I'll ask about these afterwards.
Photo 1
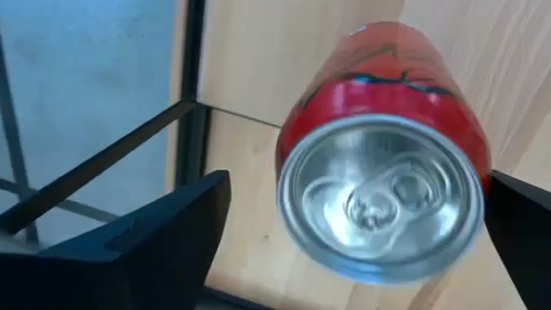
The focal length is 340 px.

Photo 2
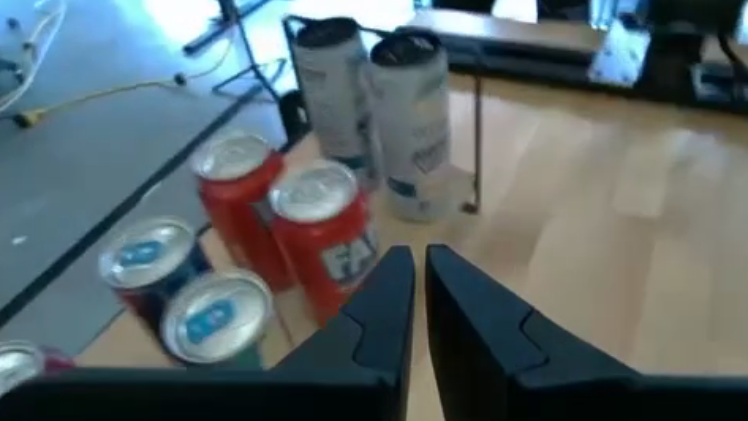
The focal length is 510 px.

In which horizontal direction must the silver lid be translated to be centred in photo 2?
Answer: Right
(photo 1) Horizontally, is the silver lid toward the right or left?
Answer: Right
